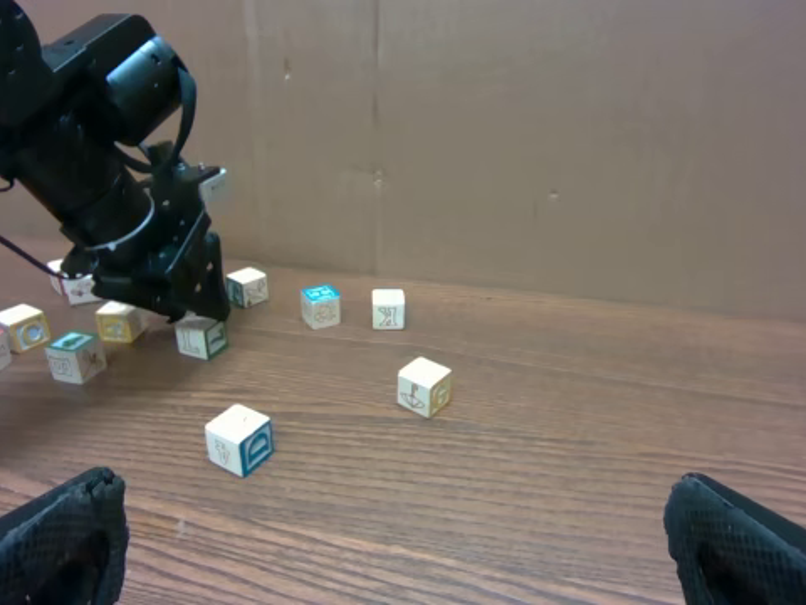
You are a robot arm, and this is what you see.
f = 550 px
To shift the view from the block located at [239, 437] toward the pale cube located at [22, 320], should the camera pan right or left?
Left.

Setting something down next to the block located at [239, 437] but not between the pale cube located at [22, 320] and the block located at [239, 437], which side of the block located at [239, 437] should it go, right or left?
Right.

